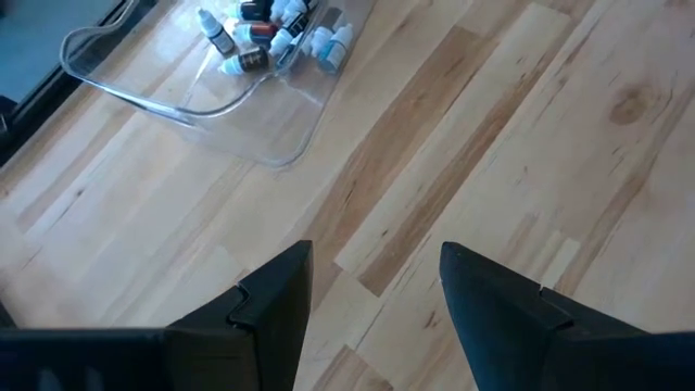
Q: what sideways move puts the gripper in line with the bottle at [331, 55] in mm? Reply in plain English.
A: 27 millimetres to the left, roughly.
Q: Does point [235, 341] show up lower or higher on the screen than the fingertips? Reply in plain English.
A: Point [235, 341] is lower in the 2D image.
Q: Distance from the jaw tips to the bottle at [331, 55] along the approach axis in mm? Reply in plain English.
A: The bottle at [331, 55]: 242 millimetres.
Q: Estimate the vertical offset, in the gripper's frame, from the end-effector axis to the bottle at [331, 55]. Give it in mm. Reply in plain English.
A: A correction of 68 millimetres up.
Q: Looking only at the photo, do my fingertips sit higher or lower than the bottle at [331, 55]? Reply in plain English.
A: In the photo, the fingertips appear lower than the bottle at [331, 55].
